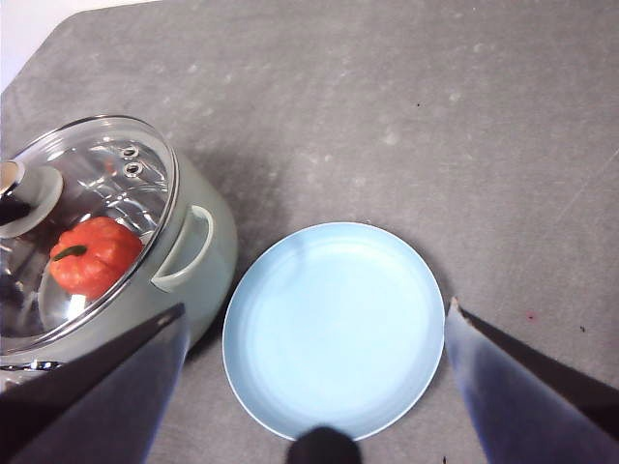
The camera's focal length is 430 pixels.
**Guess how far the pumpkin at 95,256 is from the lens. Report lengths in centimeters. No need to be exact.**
39

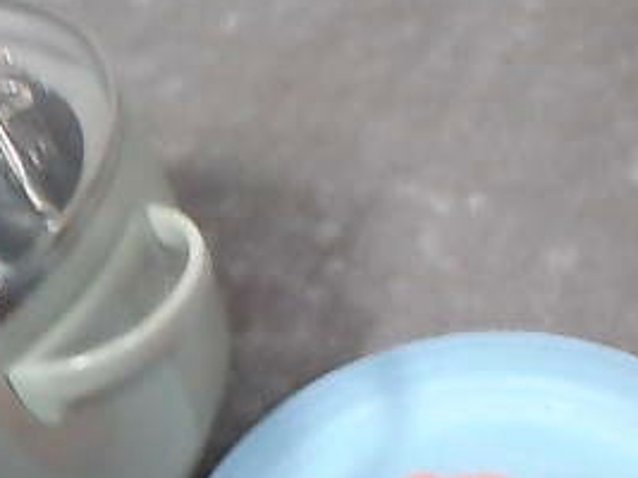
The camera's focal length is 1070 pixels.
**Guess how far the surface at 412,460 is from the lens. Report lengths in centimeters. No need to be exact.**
38

